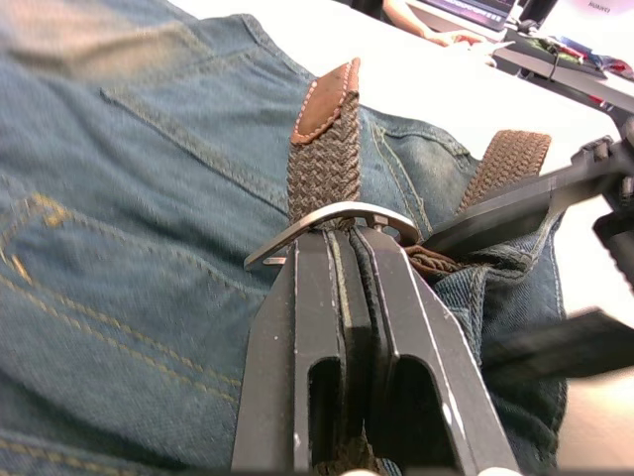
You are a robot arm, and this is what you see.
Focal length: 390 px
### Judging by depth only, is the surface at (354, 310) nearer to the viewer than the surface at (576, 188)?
yes

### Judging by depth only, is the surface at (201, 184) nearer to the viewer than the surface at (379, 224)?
no

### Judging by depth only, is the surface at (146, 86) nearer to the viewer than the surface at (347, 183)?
no

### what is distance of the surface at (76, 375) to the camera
roughly 12.1cm

